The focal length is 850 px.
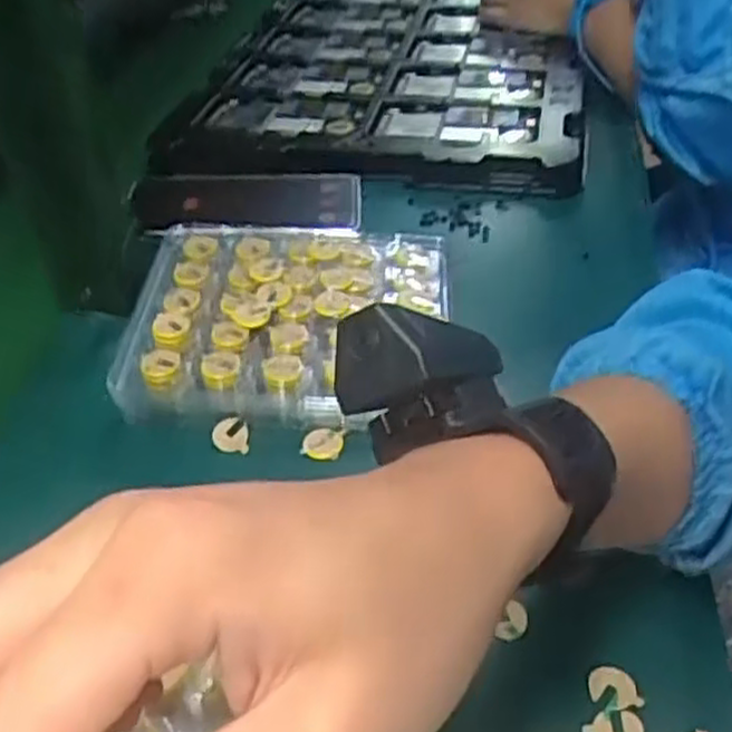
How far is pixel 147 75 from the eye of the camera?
969 mm

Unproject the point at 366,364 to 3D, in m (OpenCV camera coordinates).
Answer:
(0.000, 0.000, 0.258)

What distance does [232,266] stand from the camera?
1.617 feet

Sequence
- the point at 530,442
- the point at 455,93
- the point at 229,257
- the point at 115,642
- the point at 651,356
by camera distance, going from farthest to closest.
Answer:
the point at 455,93
the point at 229,257
the point at 651,356
the point at 530,442
the point at 115,642

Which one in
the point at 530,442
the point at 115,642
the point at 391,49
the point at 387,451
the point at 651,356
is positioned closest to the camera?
the point at 115,642

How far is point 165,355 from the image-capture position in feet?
1.430

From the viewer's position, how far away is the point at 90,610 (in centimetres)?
16.0

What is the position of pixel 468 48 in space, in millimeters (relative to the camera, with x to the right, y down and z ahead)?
(96, -298, 803)

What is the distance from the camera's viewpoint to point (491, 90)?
72.1cm

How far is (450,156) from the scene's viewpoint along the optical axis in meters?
0.634

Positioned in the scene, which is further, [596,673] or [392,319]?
[596,673]

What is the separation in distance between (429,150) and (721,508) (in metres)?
0.401

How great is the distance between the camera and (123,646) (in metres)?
0.160

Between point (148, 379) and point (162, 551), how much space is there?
0.279 metres

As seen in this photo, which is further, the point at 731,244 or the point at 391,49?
the point at 391,49

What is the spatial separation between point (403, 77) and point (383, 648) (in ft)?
2.149

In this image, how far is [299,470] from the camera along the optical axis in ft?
1.399

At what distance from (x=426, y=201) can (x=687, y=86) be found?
20.3cm

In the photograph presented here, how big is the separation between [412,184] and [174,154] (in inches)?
6.88

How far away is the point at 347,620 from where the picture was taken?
0.582 ft

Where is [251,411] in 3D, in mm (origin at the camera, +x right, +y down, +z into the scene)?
(-58, 23, 427)

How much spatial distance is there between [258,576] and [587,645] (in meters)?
0.206
